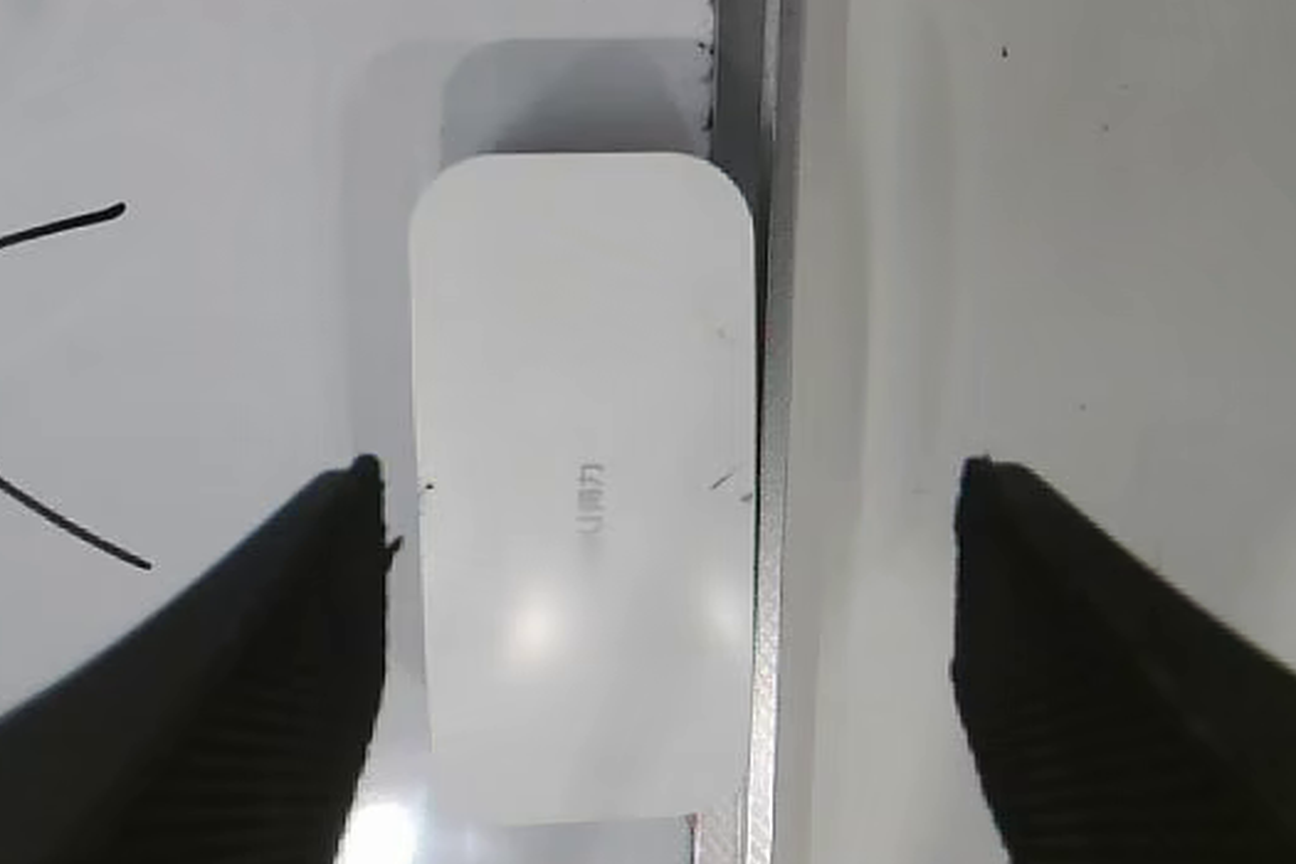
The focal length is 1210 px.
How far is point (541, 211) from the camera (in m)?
0.225
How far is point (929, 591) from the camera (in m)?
0.276
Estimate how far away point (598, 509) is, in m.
0.239
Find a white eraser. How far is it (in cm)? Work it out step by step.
Location: (583, 282)
Edges: (580, 157), (591, 819)
Size in the image = sqrt((591 - 580)^2 + (819 - 157)^2) = 662 px
Physical size: about 13.4 cm
Depth = focal length * physical size / size in the image = 1210 * 13.4 / 662 = 24.5 cm
